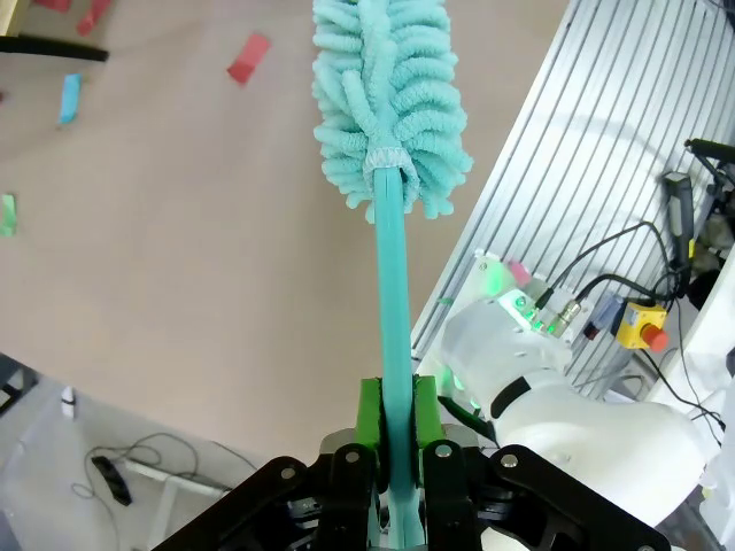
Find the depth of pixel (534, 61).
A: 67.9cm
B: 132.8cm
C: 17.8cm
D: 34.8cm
D: 34.8cm
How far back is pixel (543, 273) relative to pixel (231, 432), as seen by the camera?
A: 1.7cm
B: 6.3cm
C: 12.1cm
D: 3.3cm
C: 12.1cm
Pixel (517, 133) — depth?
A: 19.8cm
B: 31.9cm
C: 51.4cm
C: 51.4cm
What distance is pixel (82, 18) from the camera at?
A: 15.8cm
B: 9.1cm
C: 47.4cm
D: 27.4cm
D: 27.4cm
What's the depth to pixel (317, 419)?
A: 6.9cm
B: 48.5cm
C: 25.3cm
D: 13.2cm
B: 48.5cm
